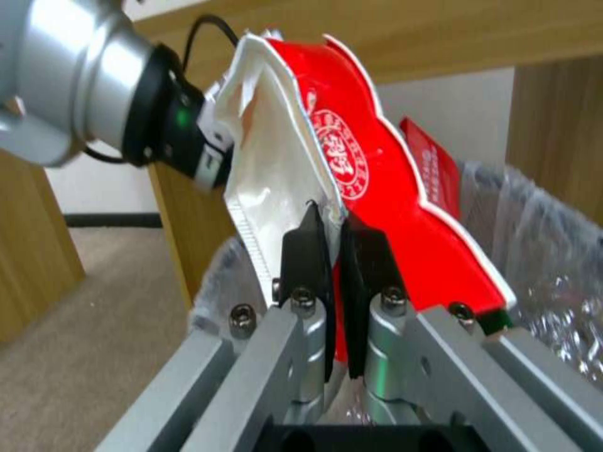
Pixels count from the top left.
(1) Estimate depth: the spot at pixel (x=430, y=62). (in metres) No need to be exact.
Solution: 0.28 m
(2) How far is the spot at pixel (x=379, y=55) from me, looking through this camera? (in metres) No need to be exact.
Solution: 0.29 m
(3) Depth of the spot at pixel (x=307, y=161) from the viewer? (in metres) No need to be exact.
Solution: 0.15 m
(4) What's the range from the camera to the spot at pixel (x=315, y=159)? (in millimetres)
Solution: 142 mm
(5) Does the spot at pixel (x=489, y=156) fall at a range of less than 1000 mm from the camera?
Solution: Yes
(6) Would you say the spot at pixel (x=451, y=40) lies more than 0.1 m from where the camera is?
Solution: Yes
